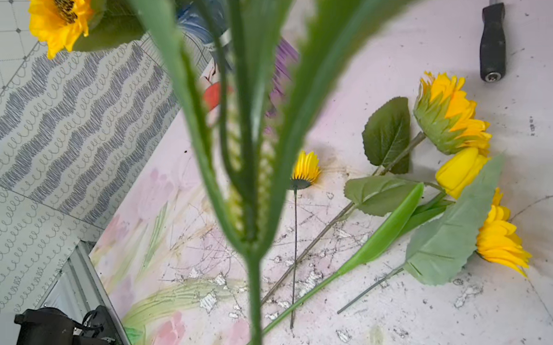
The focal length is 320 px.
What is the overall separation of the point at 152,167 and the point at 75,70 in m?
0.22

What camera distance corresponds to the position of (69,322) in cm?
39.5

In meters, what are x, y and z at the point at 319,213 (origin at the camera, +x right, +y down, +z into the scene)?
(0.050, 0.046, 0.387)

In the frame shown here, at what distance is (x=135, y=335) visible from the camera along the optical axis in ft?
1.51

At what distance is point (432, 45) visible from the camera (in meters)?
0.41

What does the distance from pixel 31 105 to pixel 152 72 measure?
232 millimetres

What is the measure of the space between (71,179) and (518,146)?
2.350ft

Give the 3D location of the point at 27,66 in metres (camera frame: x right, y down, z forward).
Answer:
(-0.432, -0.170, 0.535)

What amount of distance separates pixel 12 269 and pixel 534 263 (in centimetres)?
81.6

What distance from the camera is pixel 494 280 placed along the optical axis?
272 millimetres

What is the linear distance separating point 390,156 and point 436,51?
5.86 inches

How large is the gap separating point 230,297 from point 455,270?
0.26m

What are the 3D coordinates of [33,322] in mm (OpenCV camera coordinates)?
(-297, 171, 364)

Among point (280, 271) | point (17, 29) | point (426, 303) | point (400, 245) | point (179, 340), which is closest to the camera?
point (426, 303)

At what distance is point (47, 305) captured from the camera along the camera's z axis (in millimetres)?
627

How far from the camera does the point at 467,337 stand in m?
0.26

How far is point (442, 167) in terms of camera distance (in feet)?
1.01

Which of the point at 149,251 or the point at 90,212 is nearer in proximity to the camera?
the point at 149,251

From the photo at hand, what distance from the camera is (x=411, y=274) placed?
288mm

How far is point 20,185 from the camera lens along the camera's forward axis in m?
0.57

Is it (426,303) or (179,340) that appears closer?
(426,303)

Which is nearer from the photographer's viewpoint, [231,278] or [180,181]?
[231,278]

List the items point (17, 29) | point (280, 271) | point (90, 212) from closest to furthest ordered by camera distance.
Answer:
point (280, 271) → point (17, 29) → point (90, 212)
